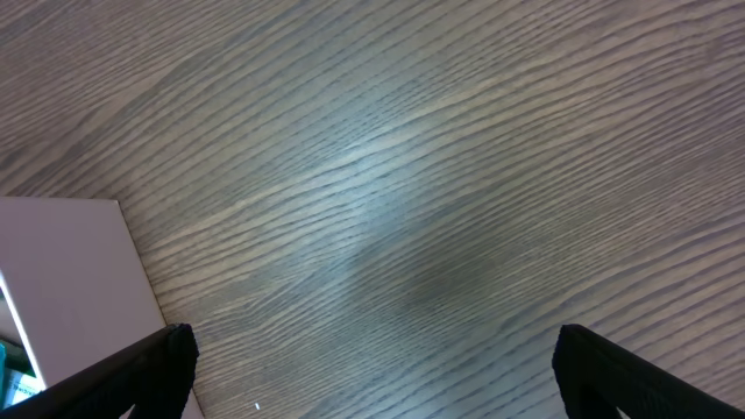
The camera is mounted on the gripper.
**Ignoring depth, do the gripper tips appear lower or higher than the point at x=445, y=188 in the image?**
lower

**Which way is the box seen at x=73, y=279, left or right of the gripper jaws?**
left

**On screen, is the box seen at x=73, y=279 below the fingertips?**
no

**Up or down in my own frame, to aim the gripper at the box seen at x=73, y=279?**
down

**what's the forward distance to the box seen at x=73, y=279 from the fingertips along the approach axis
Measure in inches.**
approximately 4.7 inches

